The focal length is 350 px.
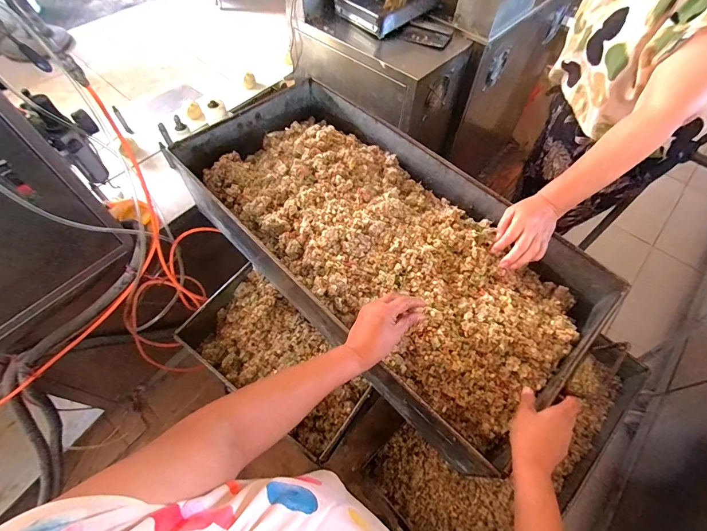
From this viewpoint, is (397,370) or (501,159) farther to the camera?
(501,159)

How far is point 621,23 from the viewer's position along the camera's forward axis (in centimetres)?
62.6

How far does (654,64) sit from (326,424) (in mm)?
892

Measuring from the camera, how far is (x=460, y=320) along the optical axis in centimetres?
61.9

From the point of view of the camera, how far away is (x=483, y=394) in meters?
0.599

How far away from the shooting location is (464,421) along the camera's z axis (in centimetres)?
60.1

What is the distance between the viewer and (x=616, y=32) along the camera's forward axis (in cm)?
63.8

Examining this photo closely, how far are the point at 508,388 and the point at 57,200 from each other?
0.981m

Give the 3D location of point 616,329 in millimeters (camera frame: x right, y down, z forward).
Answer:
(1263, 307, 1676)

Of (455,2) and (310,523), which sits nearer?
(310,523)

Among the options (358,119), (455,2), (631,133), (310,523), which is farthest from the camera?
(455,2)

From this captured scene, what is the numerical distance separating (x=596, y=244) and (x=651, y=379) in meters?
0.837

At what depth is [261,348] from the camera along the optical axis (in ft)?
2.580

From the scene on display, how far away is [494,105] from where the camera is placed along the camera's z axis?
176.8 cm

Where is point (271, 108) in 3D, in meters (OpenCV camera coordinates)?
(-0.210, -0.403, 0.899)

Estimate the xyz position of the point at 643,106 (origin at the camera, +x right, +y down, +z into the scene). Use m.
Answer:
(0.483, -0.265, 0.582)

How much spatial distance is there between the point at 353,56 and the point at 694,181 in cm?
221.1

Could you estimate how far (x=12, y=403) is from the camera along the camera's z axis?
1.215 metres

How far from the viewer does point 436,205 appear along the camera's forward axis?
80.8cm

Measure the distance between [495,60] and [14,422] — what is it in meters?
2.036

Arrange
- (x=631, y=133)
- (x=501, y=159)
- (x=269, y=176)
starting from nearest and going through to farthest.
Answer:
1. (x=631, y=133)
2. (x=269, y=176)
3. (x=501, y=159)

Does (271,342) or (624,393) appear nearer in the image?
(271,342)

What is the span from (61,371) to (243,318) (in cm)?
62.8
